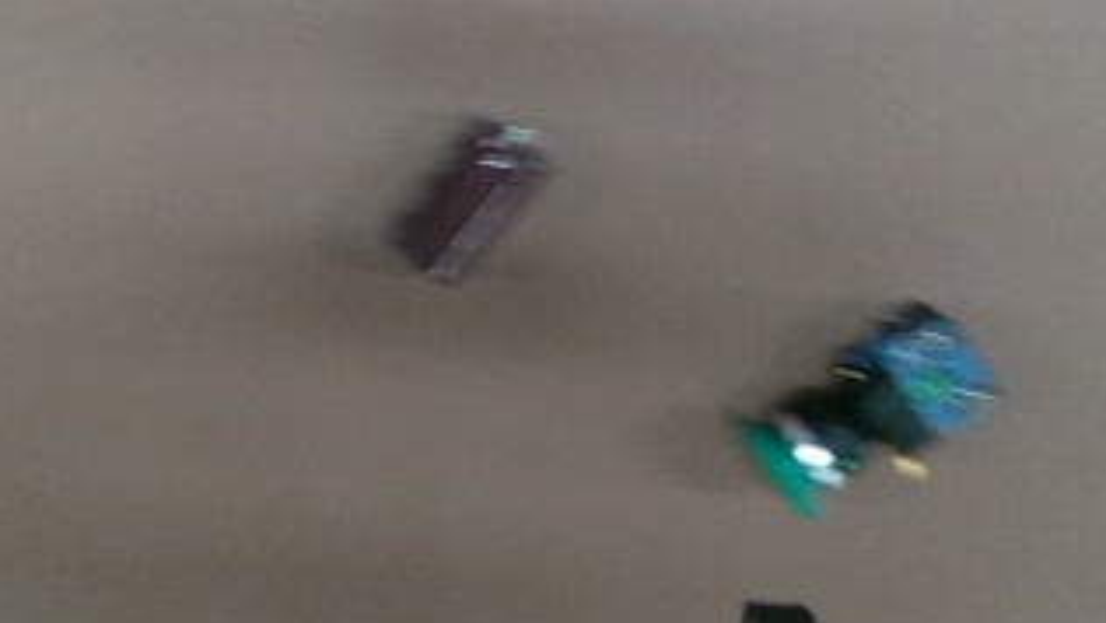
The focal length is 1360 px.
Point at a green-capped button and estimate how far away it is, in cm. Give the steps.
Location: (873, 407)
Edges: (774, 484), (975, 344)
Size in the image = sqrt((975 - 774)^2 + (484 - 344)^2) = 245 px
Actual size: about 8.1 cm
Depth = focal length * actual size / size in the image = 1360 * 8.1 / 245 = 45.0 cm
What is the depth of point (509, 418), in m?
0.474
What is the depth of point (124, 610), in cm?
48.9
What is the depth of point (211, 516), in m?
0.482
